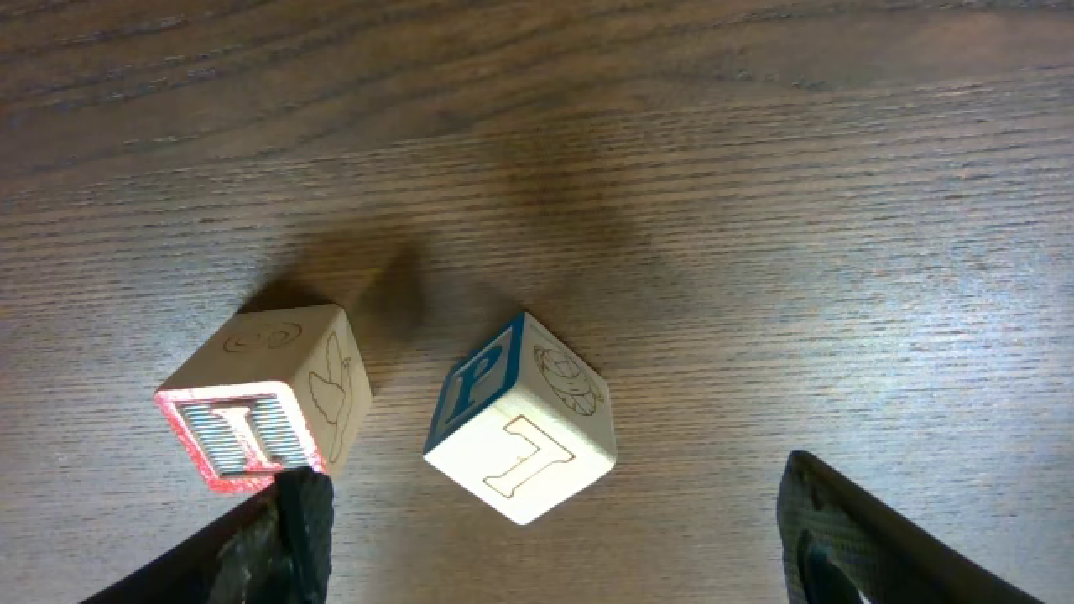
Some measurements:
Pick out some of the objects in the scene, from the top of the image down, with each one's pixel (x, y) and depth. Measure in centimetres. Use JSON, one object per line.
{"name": "wooden alphabet block", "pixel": [269, 393], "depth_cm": 10.9}
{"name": "wooden alphabet block", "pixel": [522, 423], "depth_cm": 11.0}

